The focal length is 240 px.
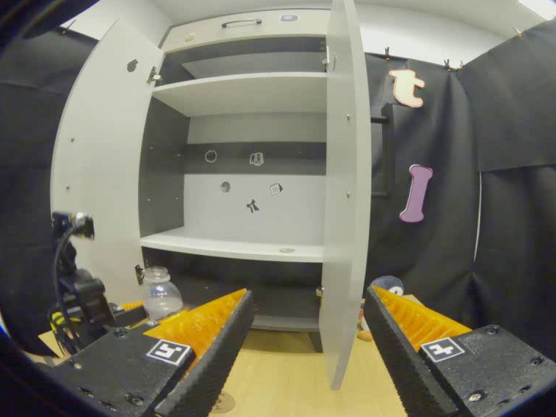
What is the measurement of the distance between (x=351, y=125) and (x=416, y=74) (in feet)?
3.687

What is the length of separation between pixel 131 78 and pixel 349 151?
0.552 meters

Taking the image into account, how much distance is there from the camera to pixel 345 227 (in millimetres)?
271

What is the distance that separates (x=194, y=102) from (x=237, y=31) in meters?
0.276

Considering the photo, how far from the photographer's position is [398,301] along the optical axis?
0.114 meters

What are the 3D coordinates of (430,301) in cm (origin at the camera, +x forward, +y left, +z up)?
(91.6, -75.9, -55.1)

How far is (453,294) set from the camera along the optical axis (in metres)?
0.873

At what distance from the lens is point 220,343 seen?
0.088 meters

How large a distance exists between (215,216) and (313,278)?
43.0cm

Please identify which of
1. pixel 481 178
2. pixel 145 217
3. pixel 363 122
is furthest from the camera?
pixel 481 178

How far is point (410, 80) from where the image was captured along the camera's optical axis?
34.26 inches

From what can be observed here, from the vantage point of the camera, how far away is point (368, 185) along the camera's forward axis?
0.217 meters

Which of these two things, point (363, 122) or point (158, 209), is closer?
point (363, 122)

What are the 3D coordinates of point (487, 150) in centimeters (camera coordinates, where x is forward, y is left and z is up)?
(72.1, -96.1, 30.0)

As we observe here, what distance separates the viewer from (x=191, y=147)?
31.37 inches

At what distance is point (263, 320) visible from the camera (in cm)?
56.6

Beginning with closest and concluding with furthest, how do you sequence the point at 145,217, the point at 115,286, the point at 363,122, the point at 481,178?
the point at 363,122
the point at 115,286
the point at 145,217
the point at 481,178

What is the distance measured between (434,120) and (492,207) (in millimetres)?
546

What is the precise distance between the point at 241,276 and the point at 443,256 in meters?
0.928

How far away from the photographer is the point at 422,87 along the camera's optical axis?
2.784 feet

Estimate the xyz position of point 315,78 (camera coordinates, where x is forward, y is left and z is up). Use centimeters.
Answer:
(47.7, -8.2, 35.4)

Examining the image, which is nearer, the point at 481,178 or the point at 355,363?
the point at 355,363
